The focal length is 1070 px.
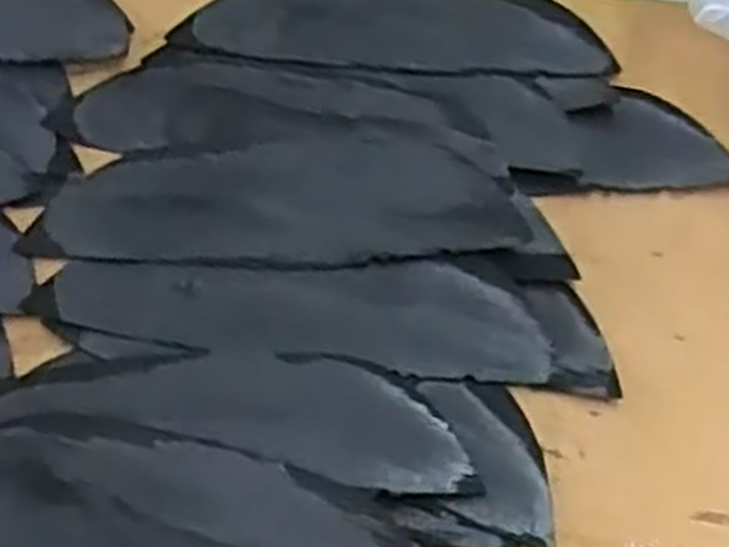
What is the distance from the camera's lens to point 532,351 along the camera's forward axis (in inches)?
11.89

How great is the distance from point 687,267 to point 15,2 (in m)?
0.261

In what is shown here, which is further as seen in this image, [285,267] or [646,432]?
[285,267]

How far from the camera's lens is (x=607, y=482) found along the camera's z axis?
282 mm

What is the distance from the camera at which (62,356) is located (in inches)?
12.33

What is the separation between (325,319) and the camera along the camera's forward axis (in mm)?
311

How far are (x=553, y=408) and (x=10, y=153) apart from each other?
0.197 metres

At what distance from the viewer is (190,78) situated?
37.5 centimetres

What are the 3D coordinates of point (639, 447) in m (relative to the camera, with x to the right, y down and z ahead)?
(0.075, 0.047, 0.287)

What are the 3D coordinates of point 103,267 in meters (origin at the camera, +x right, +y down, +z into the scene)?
(-0.080, -0.002, 0.330)

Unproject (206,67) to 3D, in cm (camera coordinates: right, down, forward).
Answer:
(-5.5, -7.2, 37.5)

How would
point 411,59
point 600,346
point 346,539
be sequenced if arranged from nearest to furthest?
point 346,539, point 600,346, point 411,59

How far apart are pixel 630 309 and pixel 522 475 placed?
0.062 m

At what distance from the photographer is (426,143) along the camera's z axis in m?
0.342

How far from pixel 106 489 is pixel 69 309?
6.1 centimetres

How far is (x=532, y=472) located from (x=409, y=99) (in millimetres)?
136

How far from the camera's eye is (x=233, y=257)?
0.327 metres

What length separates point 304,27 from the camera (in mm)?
385

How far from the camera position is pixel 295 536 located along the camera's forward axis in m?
0.273

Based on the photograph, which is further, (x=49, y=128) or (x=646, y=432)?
(x=49, y=128)

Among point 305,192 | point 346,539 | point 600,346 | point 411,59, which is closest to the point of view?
point 346,539

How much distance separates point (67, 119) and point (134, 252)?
6.3 centimetres

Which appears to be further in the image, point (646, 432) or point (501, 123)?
point (501, 123)
